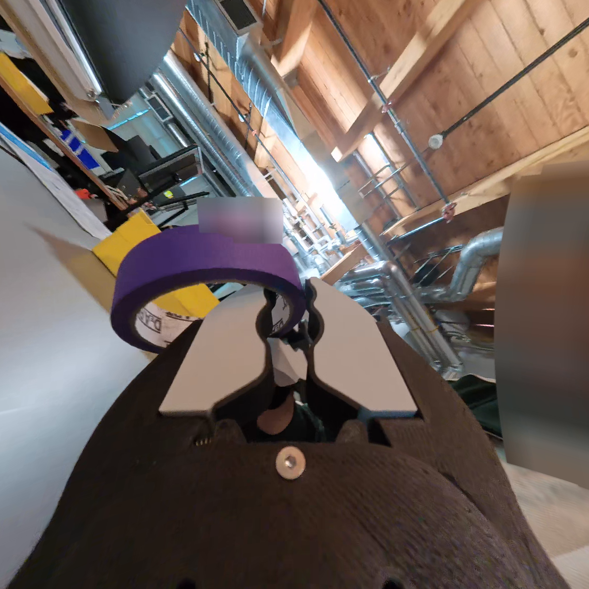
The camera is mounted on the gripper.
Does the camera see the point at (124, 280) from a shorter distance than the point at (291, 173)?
yep
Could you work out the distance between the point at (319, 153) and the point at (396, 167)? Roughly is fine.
0.93m
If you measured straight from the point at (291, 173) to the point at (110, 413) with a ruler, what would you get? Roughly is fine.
5.16m
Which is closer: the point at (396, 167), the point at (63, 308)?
the point at (63, 308)
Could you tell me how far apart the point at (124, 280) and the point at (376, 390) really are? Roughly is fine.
0.10m
